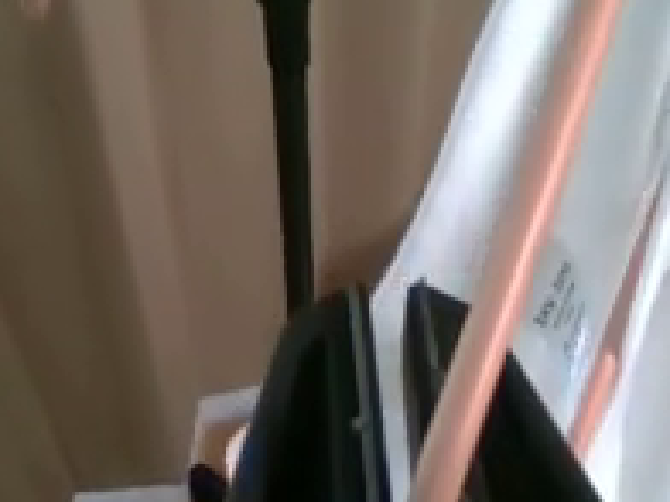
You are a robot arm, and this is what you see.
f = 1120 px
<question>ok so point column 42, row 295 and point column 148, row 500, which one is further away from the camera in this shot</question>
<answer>point column 148, row 500</answer>
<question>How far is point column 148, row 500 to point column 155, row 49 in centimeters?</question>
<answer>59 centimetres</answer>
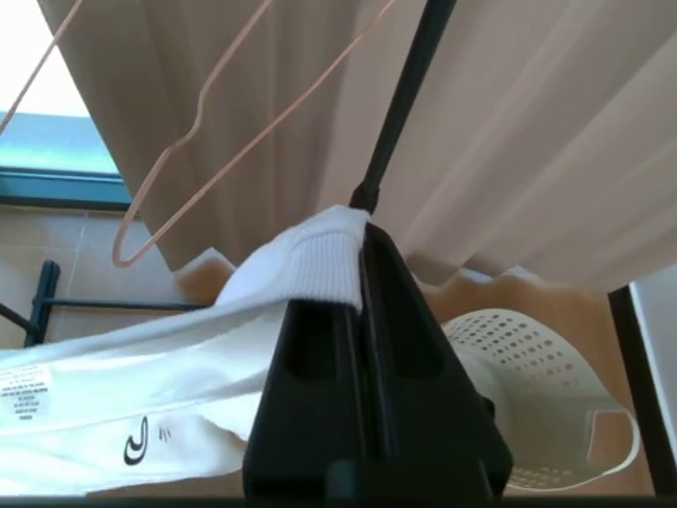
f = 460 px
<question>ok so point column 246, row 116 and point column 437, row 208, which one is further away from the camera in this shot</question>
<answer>point column 437, row 208</answer>
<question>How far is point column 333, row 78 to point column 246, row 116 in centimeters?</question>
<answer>21 centimetres</answer>
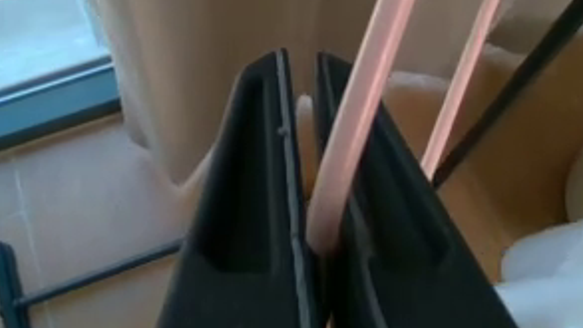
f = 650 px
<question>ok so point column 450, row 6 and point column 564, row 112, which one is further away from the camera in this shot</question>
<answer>point column 564, row 112</answer>
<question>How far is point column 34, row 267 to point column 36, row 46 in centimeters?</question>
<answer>41 centimetres</answer>
